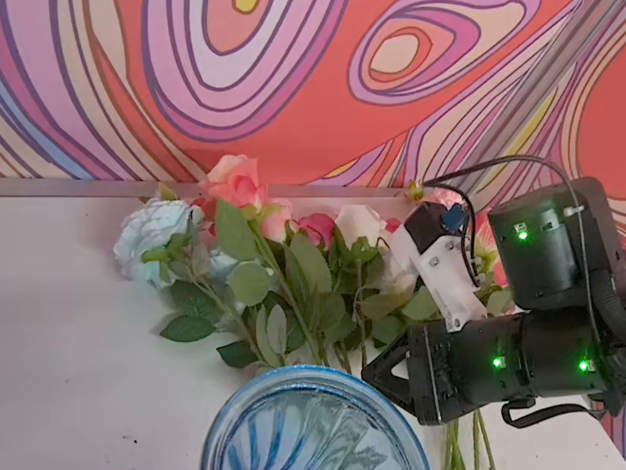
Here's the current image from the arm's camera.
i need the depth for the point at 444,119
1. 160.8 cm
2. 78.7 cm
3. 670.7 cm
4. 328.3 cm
2
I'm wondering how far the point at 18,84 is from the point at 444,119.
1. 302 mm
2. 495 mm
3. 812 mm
2
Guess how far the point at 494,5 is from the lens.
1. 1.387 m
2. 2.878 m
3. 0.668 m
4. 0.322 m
3
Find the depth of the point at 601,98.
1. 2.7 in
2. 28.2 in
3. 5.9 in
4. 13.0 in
2
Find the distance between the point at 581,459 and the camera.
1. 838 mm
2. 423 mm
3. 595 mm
3
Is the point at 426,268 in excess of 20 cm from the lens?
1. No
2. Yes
2
